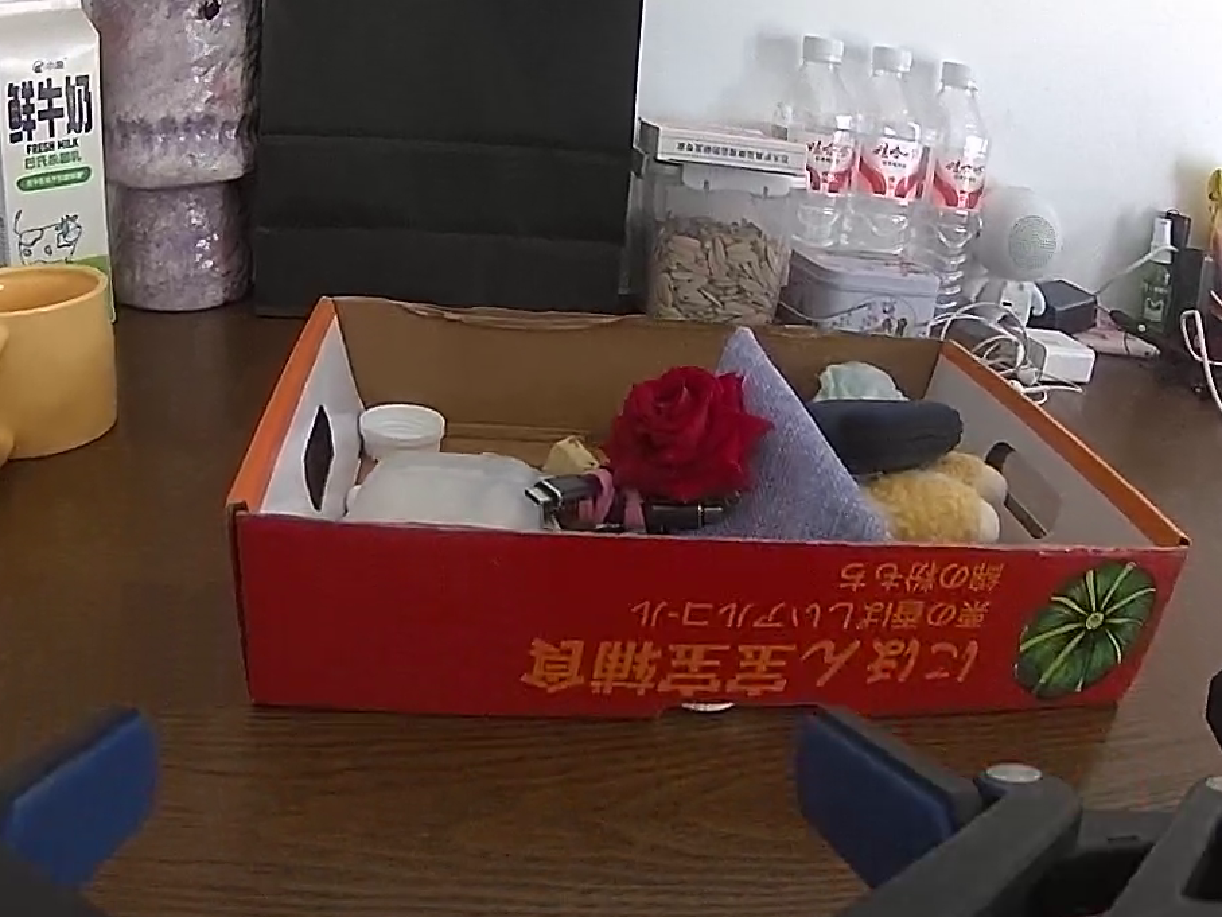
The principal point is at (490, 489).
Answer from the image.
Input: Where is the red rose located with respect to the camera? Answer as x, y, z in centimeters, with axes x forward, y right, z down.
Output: (35.3, 7.3, -1.0)
